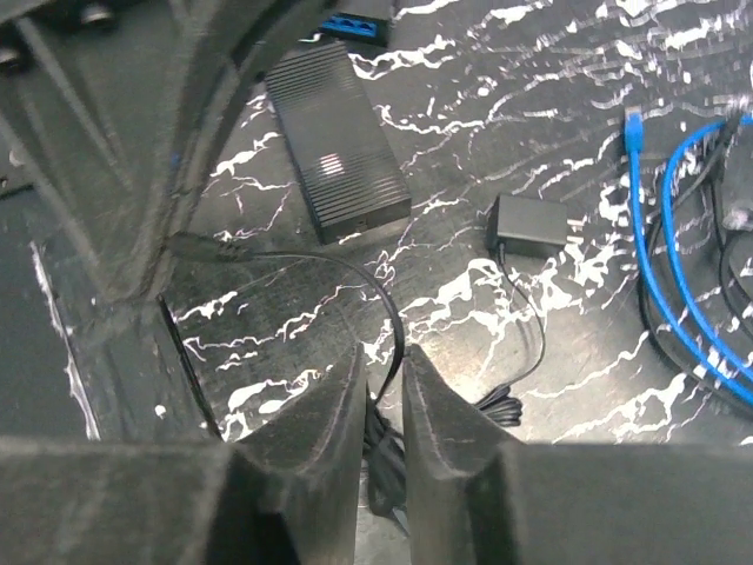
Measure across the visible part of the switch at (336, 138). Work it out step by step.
Actual size ≈ 6.7 cm
Endpoints: (289, 155), (379, 123)
Size in pixels = √((379 − 289)² + (155 − 123)²) = 96 px
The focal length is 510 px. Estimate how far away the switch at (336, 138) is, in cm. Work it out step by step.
Depth = focal length × actual size / size in pixels = 510 × 6.7 / 96 = 35.6 cm
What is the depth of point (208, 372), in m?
0.333
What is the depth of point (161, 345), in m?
0.339
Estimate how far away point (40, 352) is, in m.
0.331
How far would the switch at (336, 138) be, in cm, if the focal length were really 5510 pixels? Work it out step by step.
Depth = focal length × actual size / size in pixels = 5510 × 6.7 / 96 = 384.6 cm
